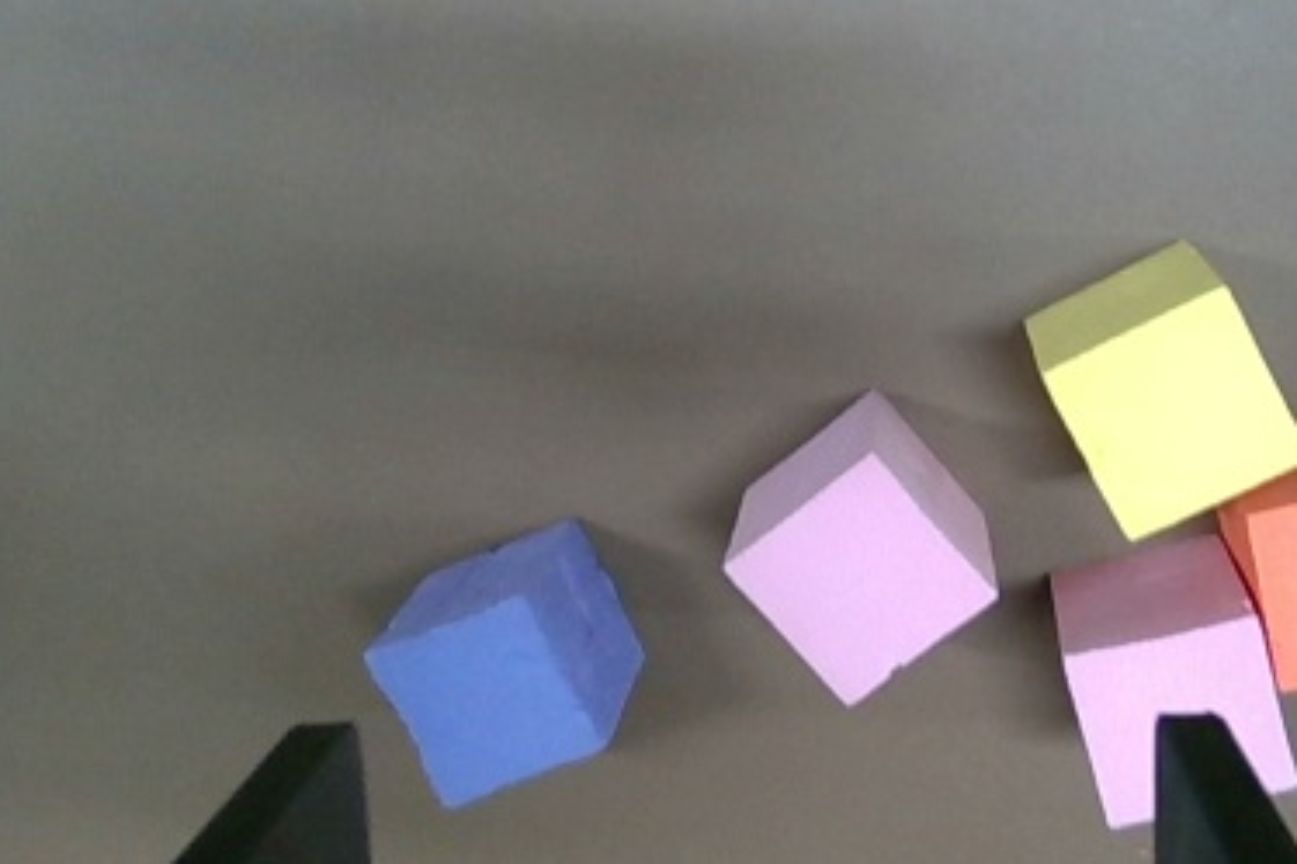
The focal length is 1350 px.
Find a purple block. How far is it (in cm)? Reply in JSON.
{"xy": [508, 664], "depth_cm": 41.3}
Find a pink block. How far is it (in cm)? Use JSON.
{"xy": [1163, 636], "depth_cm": 40.1}
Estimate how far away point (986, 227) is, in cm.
43.8
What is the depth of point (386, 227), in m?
0.45
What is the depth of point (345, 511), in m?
0.47
